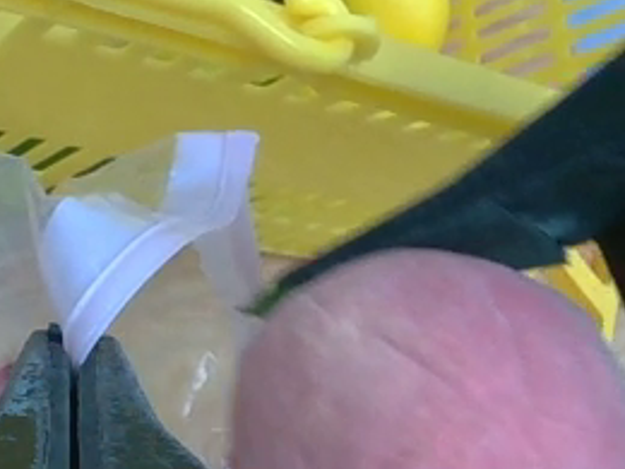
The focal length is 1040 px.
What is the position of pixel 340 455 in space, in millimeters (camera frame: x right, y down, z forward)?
(4, 35, 168)

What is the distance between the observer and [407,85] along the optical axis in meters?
0.276

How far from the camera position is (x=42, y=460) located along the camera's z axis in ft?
0.314

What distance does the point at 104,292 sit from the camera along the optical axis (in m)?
0.132

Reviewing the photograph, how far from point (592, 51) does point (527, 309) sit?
1.266 ft

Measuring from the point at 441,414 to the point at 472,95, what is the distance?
0.472ft

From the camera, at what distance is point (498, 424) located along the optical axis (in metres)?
0.168

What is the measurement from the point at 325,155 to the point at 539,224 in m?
0.134

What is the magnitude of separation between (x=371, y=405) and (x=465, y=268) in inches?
1.30

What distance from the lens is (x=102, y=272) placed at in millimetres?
133

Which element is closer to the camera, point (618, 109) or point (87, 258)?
point (87, 258)

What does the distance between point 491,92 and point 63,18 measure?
0.126 m

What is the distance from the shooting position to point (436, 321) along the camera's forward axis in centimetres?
17.7

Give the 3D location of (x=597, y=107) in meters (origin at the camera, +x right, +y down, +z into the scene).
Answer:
(0.047, -0.022, 0.192)

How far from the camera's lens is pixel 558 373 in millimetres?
175

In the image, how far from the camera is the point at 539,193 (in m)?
0.196

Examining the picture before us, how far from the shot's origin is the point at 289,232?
420 mm

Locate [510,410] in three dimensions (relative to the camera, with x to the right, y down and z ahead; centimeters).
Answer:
(2.9, 2.7, 16.9)

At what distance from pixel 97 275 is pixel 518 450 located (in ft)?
0.237
